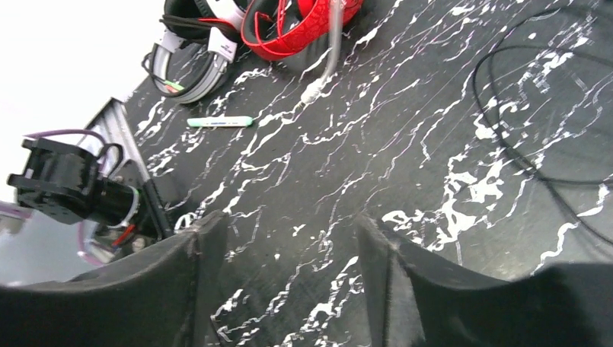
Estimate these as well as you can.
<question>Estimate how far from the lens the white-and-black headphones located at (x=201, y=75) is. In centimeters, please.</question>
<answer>48.5</answer>
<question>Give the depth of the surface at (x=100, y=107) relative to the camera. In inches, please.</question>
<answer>26.6</answer>
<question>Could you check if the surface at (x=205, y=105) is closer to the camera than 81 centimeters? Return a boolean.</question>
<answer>True</answer>
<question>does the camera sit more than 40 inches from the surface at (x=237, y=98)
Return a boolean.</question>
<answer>False</answer>
